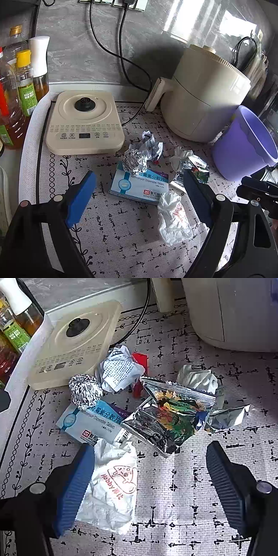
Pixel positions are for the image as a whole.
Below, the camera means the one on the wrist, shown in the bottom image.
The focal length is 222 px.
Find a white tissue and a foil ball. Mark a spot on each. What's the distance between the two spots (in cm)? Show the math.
White tissue: at (198, 376), depth ≈ 26.5 cm
Foil ball: at (85, 391), depth ≈ 27.6 cm
Offset in the image plane ≈ 14.2 cm
Depth offset = 27.6 - 26.5 = 1.1 cm
Distance = √(offset in the image plane² + depth offset²) = √(14.2² + 1.1²) = 14.2 cm
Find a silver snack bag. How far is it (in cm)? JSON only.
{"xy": [167, 419], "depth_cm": 22.2}
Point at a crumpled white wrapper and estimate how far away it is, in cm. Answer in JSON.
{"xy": [111, 487], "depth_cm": 21.9}
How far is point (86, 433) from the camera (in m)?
0.267
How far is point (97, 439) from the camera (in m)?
0.252
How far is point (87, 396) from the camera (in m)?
0.277
